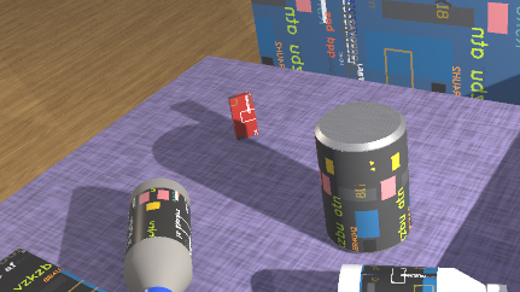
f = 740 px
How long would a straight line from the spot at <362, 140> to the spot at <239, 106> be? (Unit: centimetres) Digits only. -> 24.7
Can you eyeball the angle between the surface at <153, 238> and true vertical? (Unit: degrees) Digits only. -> 86
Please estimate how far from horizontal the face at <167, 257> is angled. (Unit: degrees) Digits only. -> 39
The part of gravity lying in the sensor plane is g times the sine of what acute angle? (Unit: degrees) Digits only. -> 59
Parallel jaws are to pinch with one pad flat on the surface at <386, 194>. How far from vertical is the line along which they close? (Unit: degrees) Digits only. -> 90
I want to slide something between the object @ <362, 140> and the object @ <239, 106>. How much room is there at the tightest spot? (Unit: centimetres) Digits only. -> 17.2
